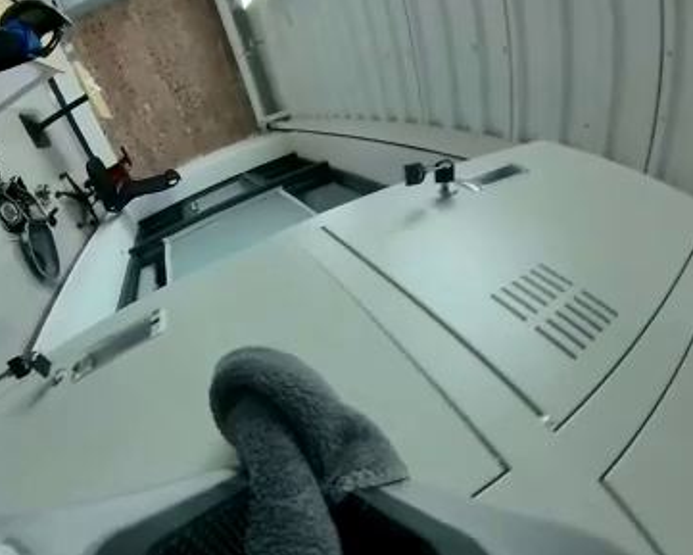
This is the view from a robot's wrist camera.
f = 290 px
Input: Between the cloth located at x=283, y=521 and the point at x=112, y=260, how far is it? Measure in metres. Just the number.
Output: 2.80
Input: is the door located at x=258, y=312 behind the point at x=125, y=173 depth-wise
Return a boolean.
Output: False
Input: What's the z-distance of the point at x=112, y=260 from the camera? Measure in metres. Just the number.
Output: 2.03
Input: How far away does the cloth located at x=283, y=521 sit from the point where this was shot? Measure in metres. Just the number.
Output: 0.06
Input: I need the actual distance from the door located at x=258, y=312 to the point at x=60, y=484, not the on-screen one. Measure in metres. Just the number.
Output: 0.19
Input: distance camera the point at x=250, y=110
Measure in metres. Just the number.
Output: 4.19
